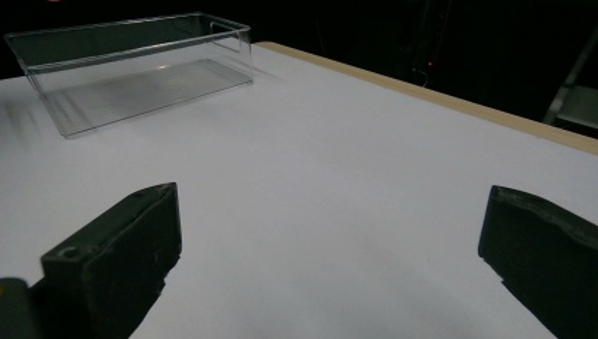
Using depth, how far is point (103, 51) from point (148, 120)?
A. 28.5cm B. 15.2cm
B. 15.2cm
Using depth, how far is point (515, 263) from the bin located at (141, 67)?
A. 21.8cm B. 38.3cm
B. 38.3cm
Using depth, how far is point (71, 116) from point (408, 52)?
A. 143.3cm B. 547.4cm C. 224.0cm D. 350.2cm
A. 143.3cm
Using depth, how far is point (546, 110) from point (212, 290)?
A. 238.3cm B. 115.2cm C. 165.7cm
C. 165.7cm
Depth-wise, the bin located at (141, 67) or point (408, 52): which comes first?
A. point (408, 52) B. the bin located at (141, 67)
B. the bin located at (141, 67)
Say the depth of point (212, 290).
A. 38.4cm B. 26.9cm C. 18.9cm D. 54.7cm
C. 18.9cm
